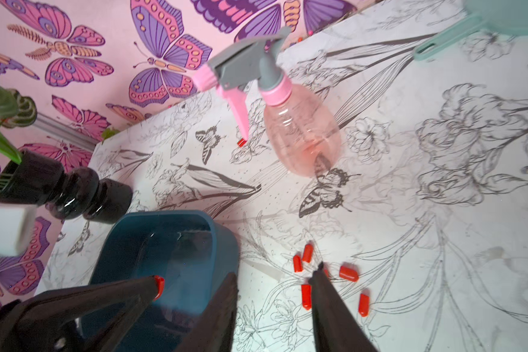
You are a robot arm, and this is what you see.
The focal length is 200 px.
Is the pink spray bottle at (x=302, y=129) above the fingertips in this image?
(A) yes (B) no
A

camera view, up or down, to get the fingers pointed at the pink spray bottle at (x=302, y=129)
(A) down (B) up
B

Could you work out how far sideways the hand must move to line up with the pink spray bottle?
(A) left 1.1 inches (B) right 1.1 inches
B

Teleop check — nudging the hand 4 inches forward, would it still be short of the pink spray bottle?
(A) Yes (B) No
A

